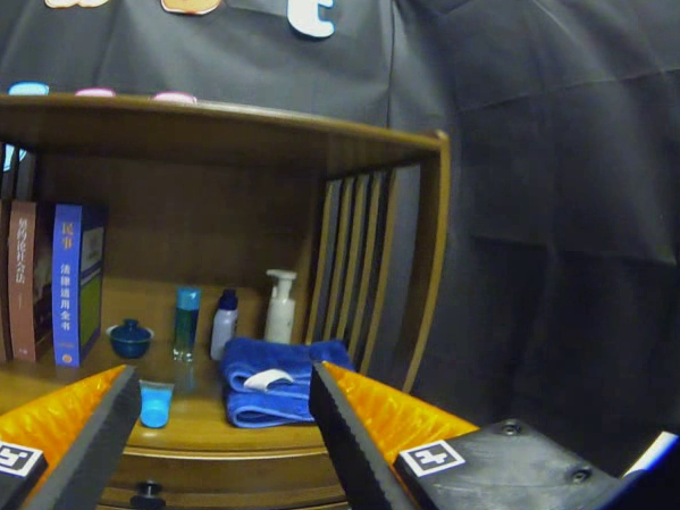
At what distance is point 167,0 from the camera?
764 millimetres

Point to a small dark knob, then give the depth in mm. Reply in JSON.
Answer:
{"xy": [147, 488], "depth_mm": 289}

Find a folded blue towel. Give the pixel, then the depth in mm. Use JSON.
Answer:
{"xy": [277, 382], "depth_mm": 408}

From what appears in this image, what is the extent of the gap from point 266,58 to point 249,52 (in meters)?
0.053

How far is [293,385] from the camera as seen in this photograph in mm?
413

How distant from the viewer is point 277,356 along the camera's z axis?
0.472 meters

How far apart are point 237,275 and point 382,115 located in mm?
780

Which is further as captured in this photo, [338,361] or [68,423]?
[338,361]

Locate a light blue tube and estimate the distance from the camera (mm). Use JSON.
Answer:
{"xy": [156, 404], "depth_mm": 364}

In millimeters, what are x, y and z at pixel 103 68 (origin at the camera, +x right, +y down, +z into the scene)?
(-601, -579, 728)

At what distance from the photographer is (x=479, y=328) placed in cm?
87.6

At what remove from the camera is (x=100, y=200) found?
52.5 centimetres

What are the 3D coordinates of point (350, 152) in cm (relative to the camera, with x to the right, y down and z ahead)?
(1.6, -13.4, 42.1)

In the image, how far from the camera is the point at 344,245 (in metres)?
0.586

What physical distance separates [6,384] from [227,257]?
436 mm

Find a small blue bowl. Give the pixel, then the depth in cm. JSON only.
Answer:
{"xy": [128, 340], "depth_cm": 47.3}

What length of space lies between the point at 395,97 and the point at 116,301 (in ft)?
3.442

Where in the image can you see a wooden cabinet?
[174, 138]

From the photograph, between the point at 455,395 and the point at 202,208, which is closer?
the point at 202,208

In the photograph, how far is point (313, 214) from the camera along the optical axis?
0.686 metres

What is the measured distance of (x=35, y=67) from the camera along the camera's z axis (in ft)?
2.080

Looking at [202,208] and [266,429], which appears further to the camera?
[202,208]
